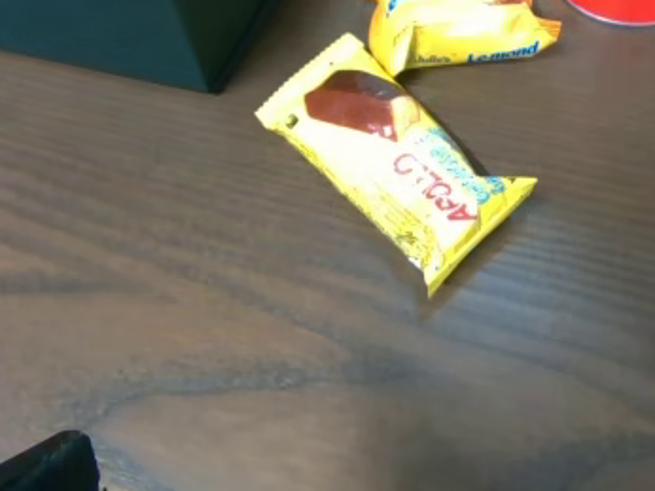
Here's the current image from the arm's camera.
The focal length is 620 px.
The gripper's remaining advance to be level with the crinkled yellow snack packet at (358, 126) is 151 mm.
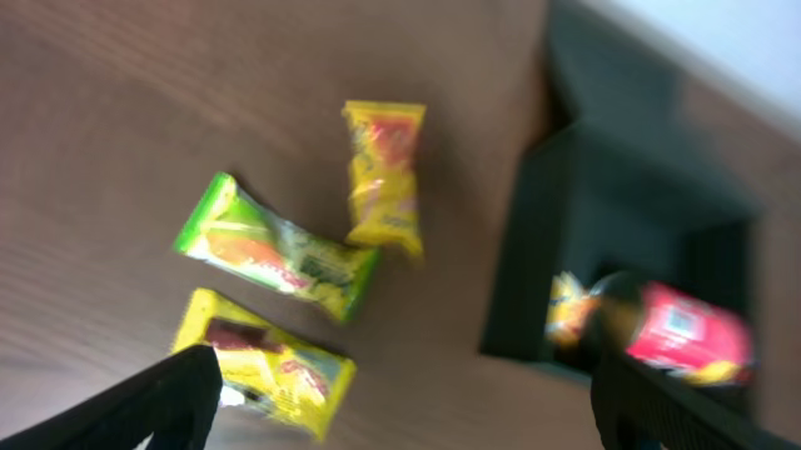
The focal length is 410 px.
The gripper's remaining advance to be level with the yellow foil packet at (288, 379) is 110 mm.
